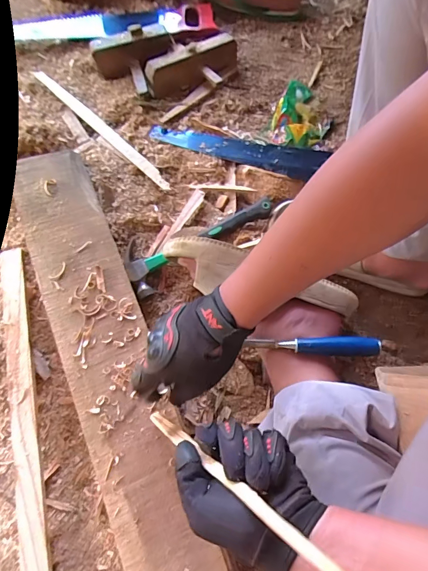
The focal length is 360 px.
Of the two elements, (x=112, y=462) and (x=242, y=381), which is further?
(x=242, y=381)

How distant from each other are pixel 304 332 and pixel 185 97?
20.17 inches

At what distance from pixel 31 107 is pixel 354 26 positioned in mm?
703

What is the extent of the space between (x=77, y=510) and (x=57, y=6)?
96.0 cm

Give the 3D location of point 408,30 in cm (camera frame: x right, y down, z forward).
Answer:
(19.1, -25.0, 35.6)

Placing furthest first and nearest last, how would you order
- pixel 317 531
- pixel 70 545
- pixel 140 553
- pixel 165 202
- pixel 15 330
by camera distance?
pixel 165 202, pixel 15 330, pixel 70 545, pixel 140 553, pixel 317 531

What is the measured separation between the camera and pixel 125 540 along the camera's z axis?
0.425 meters

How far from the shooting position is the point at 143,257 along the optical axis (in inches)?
23.29

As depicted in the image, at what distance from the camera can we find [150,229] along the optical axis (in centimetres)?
61.4

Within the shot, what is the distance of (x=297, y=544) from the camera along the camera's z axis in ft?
0.826

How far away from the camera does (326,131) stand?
702 millimetres

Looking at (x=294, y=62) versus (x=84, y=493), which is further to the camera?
(x=294, y=62)

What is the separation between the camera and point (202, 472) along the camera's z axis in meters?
0.349

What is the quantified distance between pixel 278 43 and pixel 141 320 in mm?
684

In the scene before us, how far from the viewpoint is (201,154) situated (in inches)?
26.09

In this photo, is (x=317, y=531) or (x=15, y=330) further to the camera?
(x=15, y=330)

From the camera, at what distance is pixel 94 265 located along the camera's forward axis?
538mm

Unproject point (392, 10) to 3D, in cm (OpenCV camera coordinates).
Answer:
(16.9, -26.1, 34.4)

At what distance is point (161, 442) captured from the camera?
0.463m

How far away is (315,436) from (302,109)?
59.5cm

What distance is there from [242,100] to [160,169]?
0.225 m

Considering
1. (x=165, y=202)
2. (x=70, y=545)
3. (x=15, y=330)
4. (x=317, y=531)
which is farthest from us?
(x=165, y=202)

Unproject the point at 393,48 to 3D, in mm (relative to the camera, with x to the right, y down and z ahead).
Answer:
(188, -247, 379)
